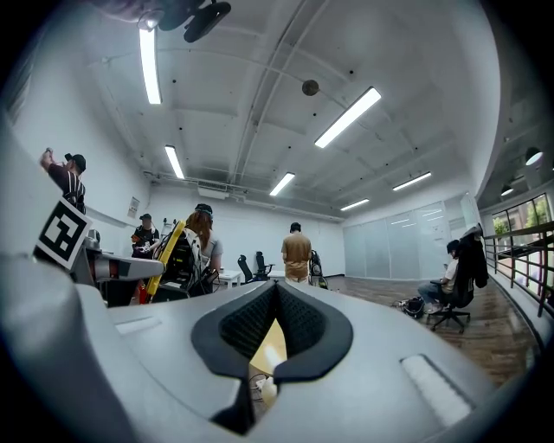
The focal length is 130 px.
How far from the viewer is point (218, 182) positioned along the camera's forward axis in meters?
2.21

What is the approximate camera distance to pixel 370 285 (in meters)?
2.23

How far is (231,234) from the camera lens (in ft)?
8.43

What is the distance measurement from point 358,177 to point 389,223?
1.27 m

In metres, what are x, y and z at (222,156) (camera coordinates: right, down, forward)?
(-0.893, -0.973, 1.786)

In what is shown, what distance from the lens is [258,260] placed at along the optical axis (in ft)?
8.41

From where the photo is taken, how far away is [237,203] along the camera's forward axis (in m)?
2.76

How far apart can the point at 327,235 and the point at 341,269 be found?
0.99 metres

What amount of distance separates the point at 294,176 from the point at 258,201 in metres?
0.89

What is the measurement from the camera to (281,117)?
47.66 inches

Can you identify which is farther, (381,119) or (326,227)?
(326,227)

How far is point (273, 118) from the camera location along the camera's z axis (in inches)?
48.09

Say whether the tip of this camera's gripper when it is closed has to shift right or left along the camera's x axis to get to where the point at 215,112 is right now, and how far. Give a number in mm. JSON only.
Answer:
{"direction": "left", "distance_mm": 711}

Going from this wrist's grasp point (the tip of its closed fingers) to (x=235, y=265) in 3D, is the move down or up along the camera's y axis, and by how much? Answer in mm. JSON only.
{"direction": "down", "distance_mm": 851}

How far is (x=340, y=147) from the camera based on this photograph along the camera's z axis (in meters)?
1.55

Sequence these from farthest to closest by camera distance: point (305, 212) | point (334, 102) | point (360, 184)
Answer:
point (305, 212), point (360, 184), point (334, 102)

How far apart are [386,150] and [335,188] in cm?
123.6

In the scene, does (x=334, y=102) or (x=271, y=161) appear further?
(x=271, y=161)

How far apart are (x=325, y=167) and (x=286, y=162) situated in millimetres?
653

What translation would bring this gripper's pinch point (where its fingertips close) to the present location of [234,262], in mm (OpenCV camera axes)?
(-917, 799, 2351)

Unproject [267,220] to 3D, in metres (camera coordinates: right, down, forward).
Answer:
(-0.281, 0.008, 2.880)

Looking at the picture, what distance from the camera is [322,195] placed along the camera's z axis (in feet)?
9.72

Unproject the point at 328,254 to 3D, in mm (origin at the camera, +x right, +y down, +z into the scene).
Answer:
(1204, 881, 3131)

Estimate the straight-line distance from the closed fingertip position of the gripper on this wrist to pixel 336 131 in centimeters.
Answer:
140.7

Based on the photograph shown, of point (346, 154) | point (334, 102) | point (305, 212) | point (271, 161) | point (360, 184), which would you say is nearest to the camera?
point (334, 102)

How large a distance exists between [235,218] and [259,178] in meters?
0.97

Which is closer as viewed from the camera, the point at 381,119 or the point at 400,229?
the point at 381,119
